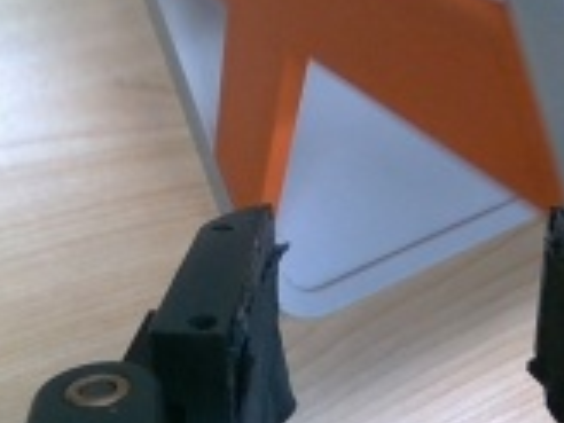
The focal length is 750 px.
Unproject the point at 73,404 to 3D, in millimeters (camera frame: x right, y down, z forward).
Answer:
(-19, 18, 70)

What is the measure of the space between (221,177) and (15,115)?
2.67 inches

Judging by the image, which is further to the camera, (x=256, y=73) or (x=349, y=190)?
(x=349, y=190)

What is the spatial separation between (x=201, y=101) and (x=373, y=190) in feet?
0.241

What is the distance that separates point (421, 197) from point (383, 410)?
0.086m

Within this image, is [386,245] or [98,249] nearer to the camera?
[98,249]

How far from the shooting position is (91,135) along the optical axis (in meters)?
0.251

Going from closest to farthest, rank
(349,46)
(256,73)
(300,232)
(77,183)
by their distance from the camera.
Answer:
1. (349,46)
2. (256,73)
3. (77,183)
4. (300,232)

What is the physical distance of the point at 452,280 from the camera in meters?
0.305

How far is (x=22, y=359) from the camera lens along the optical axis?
239 mm

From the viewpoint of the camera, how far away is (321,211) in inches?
10.84

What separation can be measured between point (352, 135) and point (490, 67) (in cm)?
13.9

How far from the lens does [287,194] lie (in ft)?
0.889

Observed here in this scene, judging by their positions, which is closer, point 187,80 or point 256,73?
point 256,73

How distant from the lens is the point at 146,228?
0.841 ft

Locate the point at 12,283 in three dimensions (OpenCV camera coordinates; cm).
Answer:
(-8.4, 2.3, 23.9)

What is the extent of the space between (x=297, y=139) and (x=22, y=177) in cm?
9.4

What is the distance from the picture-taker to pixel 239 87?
0.225m

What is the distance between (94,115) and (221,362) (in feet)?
0.625

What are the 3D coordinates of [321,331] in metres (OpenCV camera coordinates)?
(0.015, 0.046, 0.280)

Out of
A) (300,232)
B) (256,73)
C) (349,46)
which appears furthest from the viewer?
(300,232)

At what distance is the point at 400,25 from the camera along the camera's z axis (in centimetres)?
16.0

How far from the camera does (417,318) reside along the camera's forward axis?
29.8 centimetres
